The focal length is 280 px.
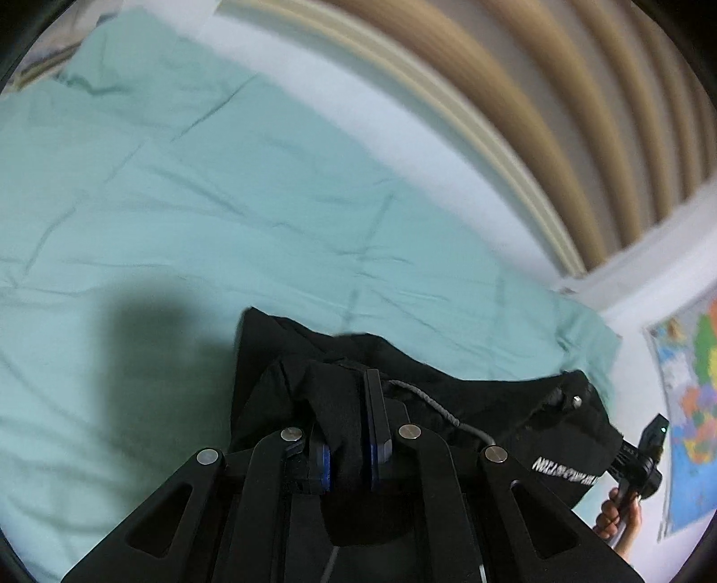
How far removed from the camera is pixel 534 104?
399 millimetres

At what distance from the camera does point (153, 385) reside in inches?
6.81

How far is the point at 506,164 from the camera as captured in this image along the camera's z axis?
53.9cm

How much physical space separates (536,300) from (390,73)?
2.365 ft

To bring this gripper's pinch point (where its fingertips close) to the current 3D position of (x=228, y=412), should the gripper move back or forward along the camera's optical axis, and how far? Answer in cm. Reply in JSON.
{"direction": "forward", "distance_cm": 7.5}

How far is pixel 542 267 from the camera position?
0.844 m

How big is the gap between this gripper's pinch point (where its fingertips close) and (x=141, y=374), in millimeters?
177

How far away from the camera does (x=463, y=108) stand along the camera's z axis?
44.7 centimetres

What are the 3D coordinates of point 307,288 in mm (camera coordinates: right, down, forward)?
(-55, -19, 319)

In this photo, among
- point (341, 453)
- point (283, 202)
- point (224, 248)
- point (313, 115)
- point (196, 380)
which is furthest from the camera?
point (313, 115)

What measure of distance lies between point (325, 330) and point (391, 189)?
343 millimetres

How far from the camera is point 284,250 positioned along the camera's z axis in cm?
31.8

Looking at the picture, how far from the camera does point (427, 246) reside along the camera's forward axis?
52.9 centimetres

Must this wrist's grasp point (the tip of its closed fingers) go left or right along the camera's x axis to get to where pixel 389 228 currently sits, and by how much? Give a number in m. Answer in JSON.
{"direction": "right", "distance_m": 0.061}

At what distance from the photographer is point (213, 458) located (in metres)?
0.064

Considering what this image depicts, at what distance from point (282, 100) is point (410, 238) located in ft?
1.220

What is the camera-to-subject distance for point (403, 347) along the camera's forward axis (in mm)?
383

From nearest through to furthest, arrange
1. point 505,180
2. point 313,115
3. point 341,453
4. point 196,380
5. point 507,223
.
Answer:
point 341,453 < point 196,380 < point 313,115 < point 505,180 < point 507,223

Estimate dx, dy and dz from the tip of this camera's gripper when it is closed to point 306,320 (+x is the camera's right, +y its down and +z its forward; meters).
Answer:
(-0.052, -0.018, 0.168)

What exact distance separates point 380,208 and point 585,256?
0.829 metres

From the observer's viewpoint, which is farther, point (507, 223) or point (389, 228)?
point (507, 223)

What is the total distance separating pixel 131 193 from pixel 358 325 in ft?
1.035

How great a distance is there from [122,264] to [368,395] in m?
0.243

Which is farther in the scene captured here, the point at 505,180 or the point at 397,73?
the point at 505,180

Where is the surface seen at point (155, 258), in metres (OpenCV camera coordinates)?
(-0.187, -0.043, 0.209)

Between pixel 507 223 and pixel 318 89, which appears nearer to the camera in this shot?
pixel 318 89

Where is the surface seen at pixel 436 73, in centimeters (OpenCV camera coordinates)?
(16.4, -46.5, 39.4)
